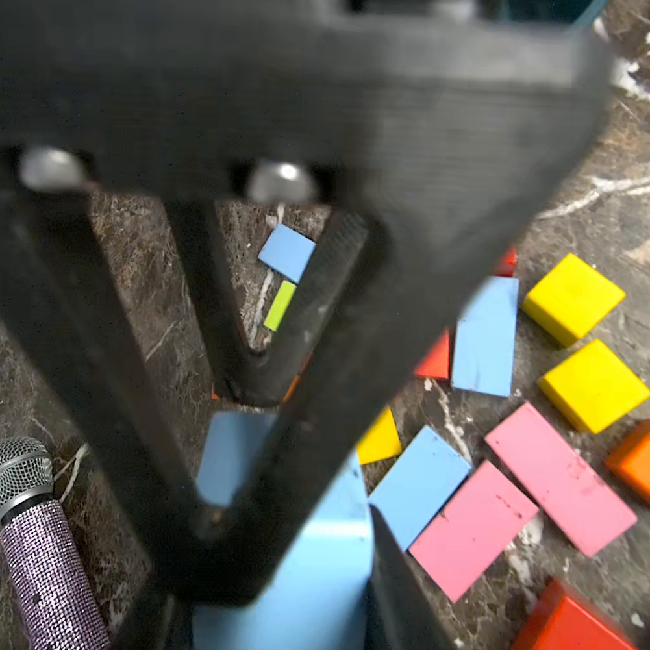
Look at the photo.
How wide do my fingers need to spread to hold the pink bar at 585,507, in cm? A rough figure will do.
3
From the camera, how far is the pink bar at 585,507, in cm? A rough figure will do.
20
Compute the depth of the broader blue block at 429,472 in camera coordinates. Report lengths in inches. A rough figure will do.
9
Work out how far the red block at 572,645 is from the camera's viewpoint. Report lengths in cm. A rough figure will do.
18
